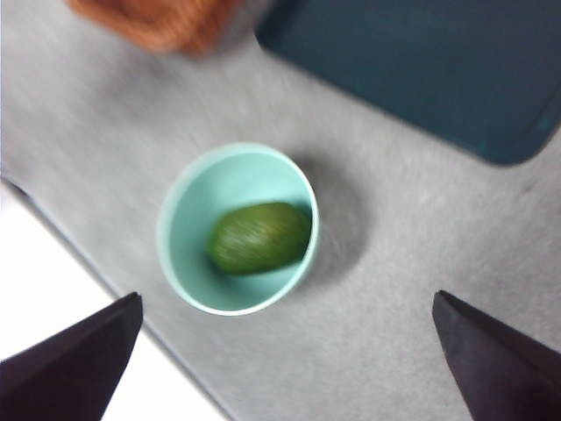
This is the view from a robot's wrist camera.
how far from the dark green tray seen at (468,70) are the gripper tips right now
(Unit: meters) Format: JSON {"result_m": 0.26}
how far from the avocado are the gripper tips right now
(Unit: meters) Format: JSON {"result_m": 0.15}
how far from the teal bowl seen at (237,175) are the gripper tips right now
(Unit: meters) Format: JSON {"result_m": 0.20}
